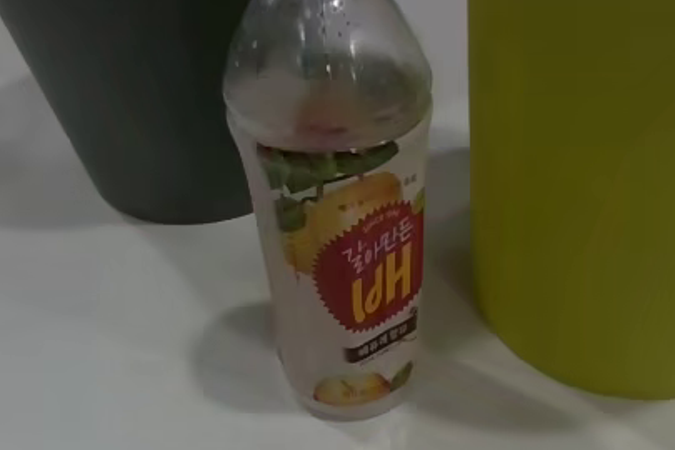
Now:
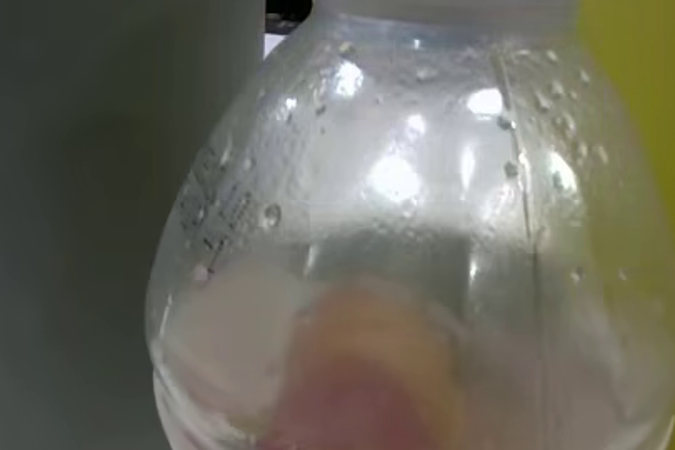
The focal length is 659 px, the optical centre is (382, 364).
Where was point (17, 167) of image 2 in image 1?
[168, 11]
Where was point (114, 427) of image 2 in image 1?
[222, 184]
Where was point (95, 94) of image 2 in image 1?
out of view
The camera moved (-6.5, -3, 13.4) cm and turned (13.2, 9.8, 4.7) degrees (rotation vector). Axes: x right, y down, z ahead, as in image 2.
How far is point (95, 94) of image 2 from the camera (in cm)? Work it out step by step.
In image 1: out of view, so can't triangulate
Depth ≈ 16.7 cm
